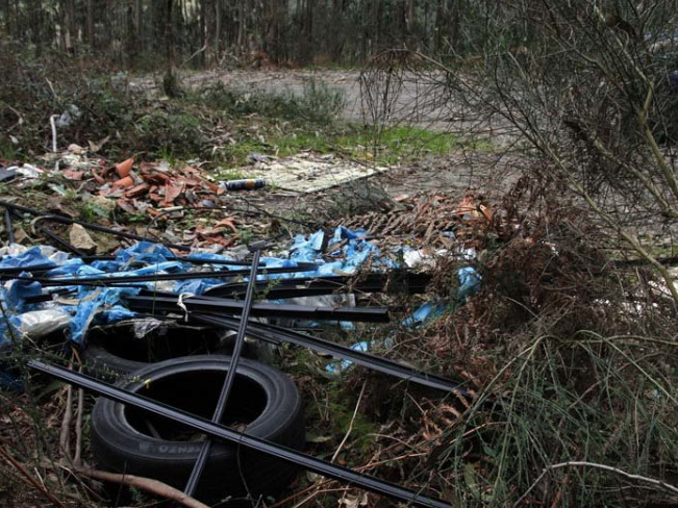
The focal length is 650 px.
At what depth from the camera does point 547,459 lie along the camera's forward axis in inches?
72.8

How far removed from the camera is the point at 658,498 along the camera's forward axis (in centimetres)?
186

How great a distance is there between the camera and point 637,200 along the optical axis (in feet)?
8.48

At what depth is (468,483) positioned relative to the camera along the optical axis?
75.6 inches

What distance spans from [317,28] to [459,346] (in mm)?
19471

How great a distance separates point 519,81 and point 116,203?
169 inches

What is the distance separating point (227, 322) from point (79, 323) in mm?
729

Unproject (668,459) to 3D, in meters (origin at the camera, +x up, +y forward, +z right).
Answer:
(-0.60, 1.91, 0.95)

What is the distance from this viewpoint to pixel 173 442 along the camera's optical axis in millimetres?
2416

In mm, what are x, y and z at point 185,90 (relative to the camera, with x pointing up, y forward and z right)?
(2807, 11114, -2623)

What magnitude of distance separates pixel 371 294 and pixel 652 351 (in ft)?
5.66

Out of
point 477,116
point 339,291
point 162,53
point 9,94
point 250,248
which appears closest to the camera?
point 477,116

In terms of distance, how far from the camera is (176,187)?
6.54 meters

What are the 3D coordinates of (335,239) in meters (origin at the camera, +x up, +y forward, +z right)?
(0.10, 4.79, -0.02)

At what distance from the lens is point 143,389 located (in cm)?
279

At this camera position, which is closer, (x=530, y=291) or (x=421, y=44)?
(x=530, y=291)

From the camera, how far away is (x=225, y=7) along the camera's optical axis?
21.0m

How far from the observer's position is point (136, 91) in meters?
9.54

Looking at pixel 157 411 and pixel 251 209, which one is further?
pixel 251 209

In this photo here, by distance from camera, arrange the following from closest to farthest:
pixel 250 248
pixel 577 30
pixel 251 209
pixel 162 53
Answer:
pixel 577 30 < pixel 250 248 < pixel 251 209 < pixel 162 53

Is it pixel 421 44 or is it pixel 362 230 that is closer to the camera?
pixel 421 44

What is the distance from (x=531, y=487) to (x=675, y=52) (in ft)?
6.36

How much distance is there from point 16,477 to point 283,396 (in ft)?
3.54
